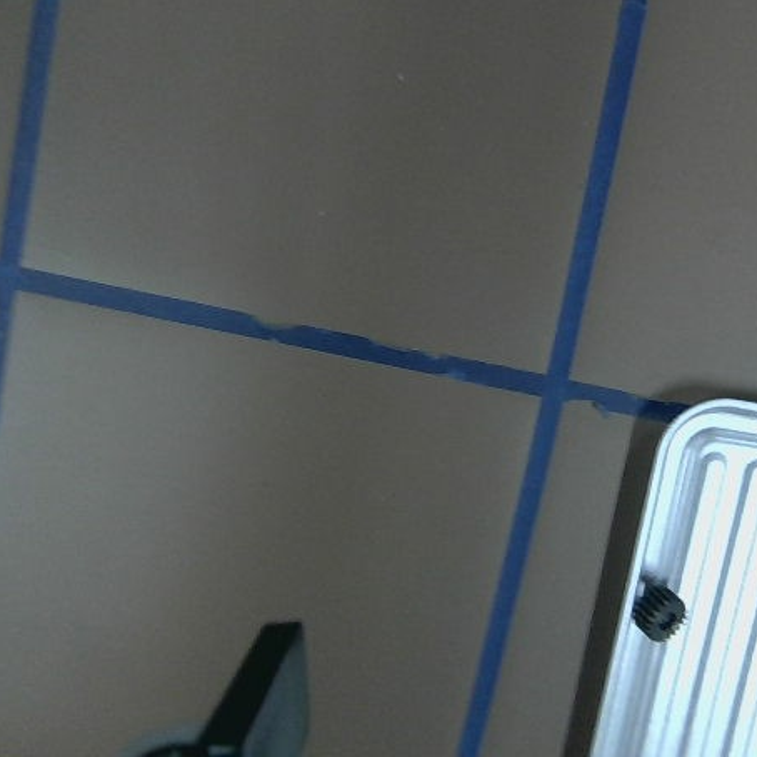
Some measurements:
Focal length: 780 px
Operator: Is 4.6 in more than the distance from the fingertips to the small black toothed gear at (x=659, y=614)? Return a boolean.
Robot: false
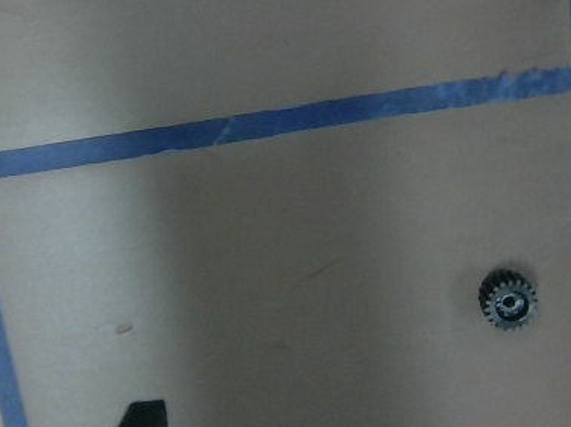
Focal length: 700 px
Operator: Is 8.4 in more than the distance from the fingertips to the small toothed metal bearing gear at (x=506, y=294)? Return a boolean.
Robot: true
